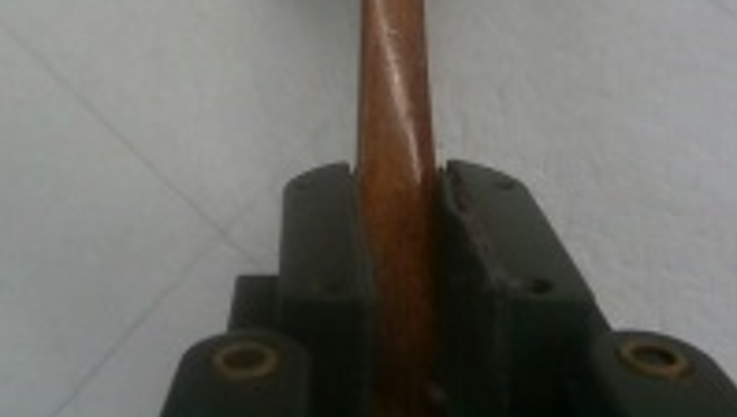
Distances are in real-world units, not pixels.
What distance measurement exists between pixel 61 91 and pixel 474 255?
108mm

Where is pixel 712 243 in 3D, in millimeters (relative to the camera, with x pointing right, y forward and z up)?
(60, 145, -6)

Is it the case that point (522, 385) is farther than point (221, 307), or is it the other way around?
point (221, 307)

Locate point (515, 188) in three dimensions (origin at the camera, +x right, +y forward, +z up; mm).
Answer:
(16, 92, 2)

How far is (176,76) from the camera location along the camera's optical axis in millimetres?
155

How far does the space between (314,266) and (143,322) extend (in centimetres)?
8.3

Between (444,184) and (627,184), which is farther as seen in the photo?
(627,184)

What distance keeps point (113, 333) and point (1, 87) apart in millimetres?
54

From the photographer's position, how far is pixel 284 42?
15.5 cm

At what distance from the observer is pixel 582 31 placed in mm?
151

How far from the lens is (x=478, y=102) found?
0.493 ft

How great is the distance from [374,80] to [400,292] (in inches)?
0.99

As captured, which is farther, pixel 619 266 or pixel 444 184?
pixel 619 266

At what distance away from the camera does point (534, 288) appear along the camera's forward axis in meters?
0.075

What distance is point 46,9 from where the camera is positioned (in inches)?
6.23

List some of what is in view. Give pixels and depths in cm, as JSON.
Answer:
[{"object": "brown handle", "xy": [396, 113], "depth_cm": 9.5}]

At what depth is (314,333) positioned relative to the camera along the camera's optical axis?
7.4 centimetres

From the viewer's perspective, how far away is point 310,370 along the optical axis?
70 mm
